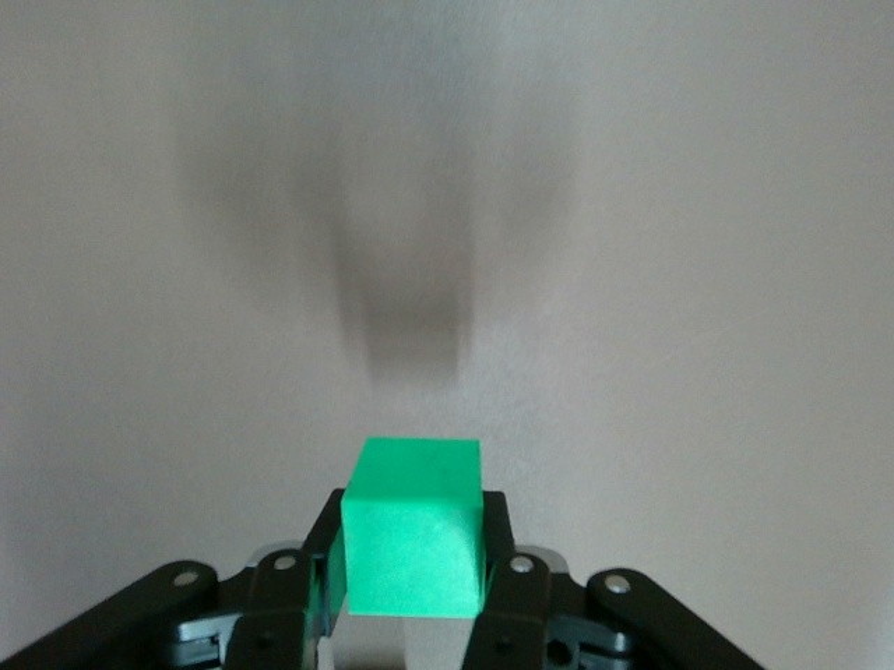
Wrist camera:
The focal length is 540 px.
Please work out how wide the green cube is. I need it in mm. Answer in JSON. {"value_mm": 33}
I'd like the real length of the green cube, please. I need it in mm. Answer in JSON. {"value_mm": 47}
